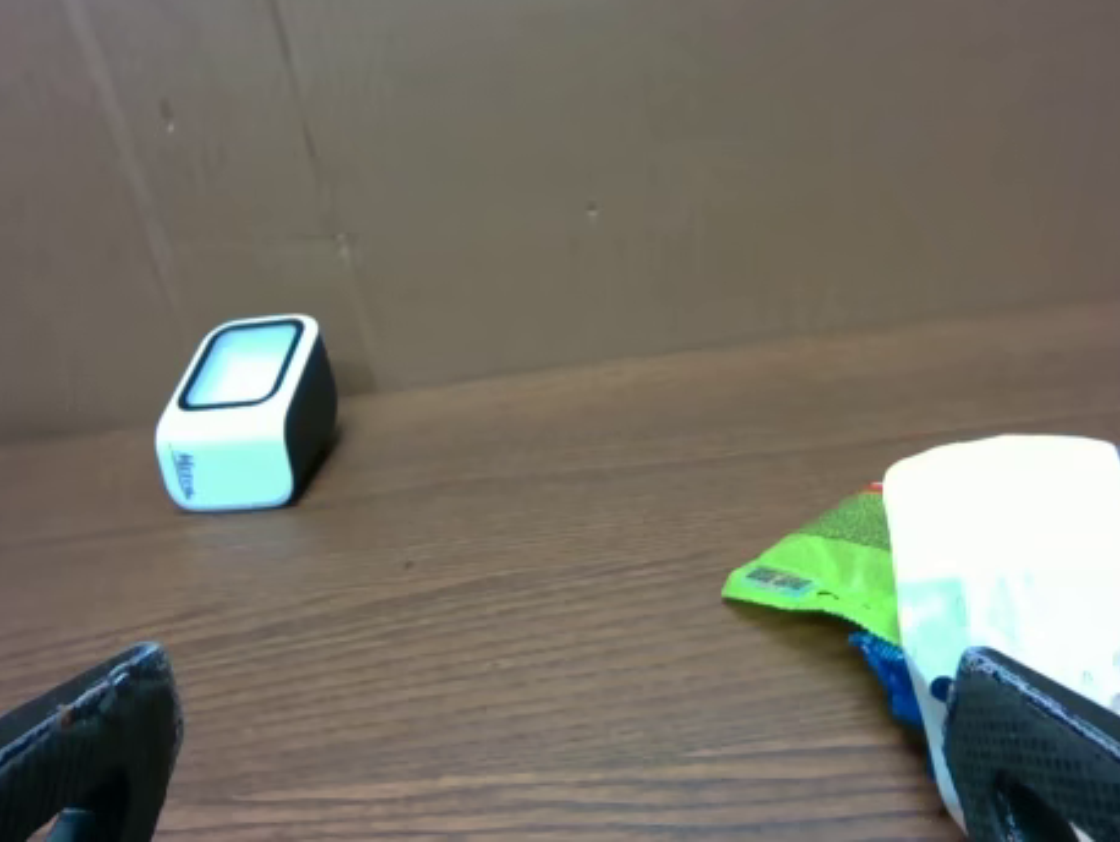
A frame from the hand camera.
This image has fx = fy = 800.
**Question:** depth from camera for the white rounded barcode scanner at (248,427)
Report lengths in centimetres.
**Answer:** 49.0

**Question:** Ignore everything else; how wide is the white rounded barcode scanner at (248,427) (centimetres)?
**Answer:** 11.1

